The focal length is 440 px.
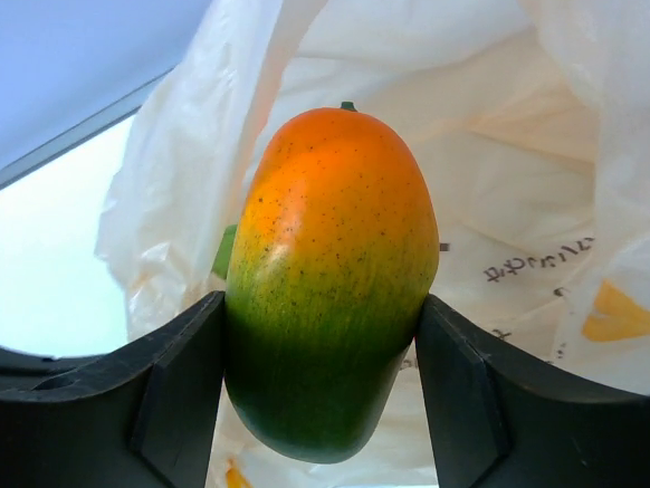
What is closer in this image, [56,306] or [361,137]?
[361,137]

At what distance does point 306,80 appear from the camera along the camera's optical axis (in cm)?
30.5

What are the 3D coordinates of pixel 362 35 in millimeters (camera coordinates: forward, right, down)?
(282, 24, -135)

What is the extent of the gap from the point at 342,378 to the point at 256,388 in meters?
0.025

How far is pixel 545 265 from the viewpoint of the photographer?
0.805 feet

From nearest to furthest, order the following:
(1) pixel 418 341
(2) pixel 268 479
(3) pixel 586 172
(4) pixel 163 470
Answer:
(4) pixel 163 470, (1) pixel 418 341, (3) pixel 586 172, (2) pixel 268 479

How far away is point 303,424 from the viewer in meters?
0.125

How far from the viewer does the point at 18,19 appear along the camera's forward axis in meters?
0.367

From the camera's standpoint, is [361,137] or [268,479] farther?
[268,479]

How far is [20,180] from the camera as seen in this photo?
1.850 ft

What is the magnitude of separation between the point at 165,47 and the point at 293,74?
193mm

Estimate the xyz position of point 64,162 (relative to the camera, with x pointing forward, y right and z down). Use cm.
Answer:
(52.0, -31.2, -9.8)

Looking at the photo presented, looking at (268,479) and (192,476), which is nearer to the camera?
(192,476)

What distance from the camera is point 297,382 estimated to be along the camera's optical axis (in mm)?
120

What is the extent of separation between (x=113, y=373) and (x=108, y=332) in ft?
1.286

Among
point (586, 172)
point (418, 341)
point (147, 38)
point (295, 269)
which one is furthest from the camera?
point (147, 38)

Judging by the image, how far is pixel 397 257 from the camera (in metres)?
0.117

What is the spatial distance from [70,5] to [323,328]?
0.393m

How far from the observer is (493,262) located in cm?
25.8

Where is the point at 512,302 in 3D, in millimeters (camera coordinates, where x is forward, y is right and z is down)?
(255, 108, 34)

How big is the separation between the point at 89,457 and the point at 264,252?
2.54 inches

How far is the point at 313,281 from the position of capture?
0.370 feet

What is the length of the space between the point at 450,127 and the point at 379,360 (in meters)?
0.203
